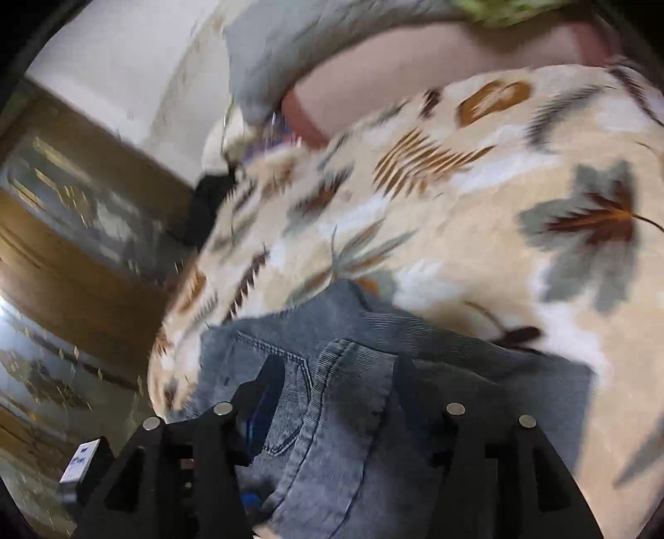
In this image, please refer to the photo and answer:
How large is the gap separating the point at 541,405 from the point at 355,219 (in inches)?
10.77

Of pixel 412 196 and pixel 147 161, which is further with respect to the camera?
pixel 147 161

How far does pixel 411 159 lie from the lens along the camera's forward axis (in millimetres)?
288

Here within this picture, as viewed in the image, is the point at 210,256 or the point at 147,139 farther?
the point at 147,139

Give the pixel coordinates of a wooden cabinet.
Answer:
[83,270]

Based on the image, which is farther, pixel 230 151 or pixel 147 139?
pixel 147 139

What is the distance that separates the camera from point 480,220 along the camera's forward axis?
0.628 feet

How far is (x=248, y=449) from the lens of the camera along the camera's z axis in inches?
2.53

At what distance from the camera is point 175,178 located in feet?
3.479

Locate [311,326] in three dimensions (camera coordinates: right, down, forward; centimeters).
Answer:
(-2.3, 3.1, 23.3)

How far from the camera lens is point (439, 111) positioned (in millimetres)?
301

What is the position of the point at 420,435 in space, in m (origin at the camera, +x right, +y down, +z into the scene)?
(0.027, 0.047, 0.070)

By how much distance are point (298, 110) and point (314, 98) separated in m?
0.058

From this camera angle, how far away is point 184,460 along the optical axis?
0.062 m

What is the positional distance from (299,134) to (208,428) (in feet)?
2.194

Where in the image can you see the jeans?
(332, 456)

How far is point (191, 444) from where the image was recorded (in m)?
0.060

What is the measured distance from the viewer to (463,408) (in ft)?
0.234

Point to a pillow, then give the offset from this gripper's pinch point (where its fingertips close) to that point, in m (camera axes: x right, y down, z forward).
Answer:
[399, 79], offset (0.120, -0.449, 0.224)

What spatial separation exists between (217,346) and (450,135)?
395 millimetres
